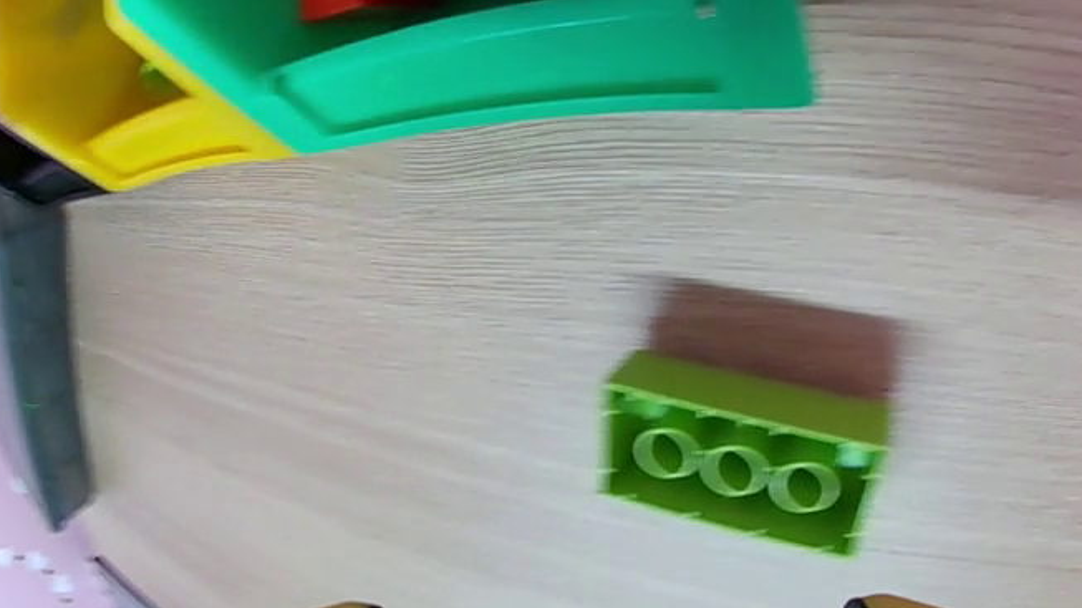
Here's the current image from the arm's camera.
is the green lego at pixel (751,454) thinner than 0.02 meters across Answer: No
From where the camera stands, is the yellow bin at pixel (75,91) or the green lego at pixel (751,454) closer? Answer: The green lego, it seems.
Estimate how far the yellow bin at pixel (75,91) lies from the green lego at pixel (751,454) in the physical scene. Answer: It's about 9.6 inches.
